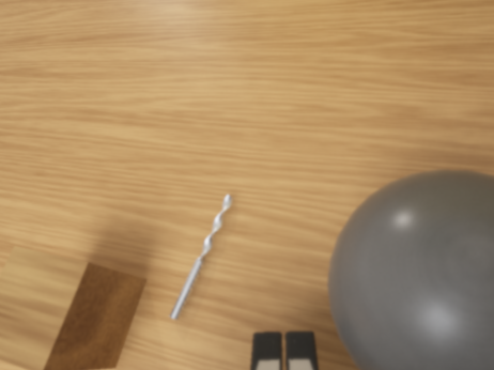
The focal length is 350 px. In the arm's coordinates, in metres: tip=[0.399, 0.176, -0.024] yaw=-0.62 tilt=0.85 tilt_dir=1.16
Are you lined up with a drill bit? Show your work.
Drill bit: pixel (199, 262)
Spot straight below the gripper: (299, 345)
Offset right in the picture ~ -0.042 m
Offset up in the picture ~ 0.034 m
Picture right, in the arm's axes = (cos(yaw), sin(yaw)) = (cos(-0.62), sin(-0.62)) = (0.814, -0.581)
Picture up, in the arm's axes = (-sin(yaw), cos(yaw)) = (0.581, 0.814)
Move = offset right * picture right + offset up * picture up = -0.042 * (0.814, -0.581) + 0.034 * (0.581, 0.814) = (-0.014, 0.052) m
Target = tip + move = (0.399, 0.176) + (-0.014, 0.052) = (0.385, 0.228) m
Distance to move = sqrt((-0.014)**2 + 0.052**2) = 0.054 m
Lined up (within 0.02 m)? 0.054 >= 0.02, so no
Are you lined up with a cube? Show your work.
Cube: pixel (57, 314)
Spot straight below the gripper: (299, 345)
Offset right in the picture ~ -0.078 m
Offset up in the picture ~ 0.011 m
Picture right, in the arm's axes = (cos(yaw), sin(yaw)) = (cos(-0.62), sin(-0.62)) = (0.814, -0.581)
Picture up, in the arm's axes = (-sin(yaw), cos(yaw)) = (0.581, 0.814)
Move = offset right * picture right + offset up * picture up = -0.078 * (0.814, -0.581) + 0.011 * (0.581, 0.814) = (-0.057, 0.054) m
Target = tip + move = (0.399, 0.176) + (-0.057, 0.054) = (0.342, 0.230) m
Distance to move = sqrt((-0.057)**2 + 0.054**2) = 0.079 m
Lined up (within 0.02 m)? 0.079 >= 0.02, so no
